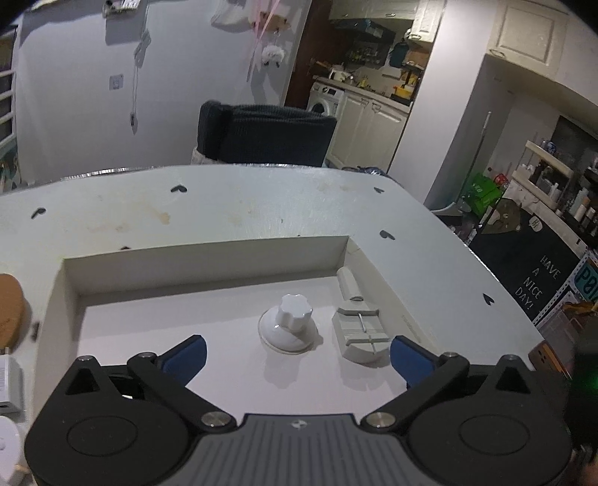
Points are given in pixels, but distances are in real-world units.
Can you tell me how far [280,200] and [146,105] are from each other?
80.2 centimetres

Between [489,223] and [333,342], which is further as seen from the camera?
[489,223]

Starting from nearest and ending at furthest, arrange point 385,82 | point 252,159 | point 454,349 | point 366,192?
1. point 454,349
2. point 366,192
3. point 252,159
4. point 385,82

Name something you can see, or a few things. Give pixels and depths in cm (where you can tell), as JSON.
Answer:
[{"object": "dark chair", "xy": [265, 134], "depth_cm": 63.4}, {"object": "cork coaster", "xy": [9, 310]}, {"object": "knob", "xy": [290, 325], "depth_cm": 23.5}, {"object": "shallow white box", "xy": [202, 258], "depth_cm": 26.1}, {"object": "handle", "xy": [350, 285], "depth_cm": 29.2}]

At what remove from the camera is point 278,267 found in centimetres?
30.6

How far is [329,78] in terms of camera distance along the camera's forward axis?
2.35 m

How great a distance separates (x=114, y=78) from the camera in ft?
2.12

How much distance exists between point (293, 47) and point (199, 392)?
1.16 meters

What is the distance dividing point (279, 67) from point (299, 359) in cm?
104.6

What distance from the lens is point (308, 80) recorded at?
266.0 centimetres

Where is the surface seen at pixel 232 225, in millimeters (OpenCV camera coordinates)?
(-90, -64, 369)

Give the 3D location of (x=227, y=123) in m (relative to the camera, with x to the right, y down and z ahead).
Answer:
(-0.171, -0.357, 0.582)

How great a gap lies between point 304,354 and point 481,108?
1.85 meters

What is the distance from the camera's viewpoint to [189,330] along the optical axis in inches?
9.27

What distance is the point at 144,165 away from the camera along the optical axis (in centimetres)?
93.3

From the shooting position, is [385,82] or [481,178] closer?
[481,178]

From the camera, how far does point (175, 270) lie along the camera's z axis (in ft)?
0.84

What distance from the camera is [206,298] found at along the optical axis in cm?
26.6
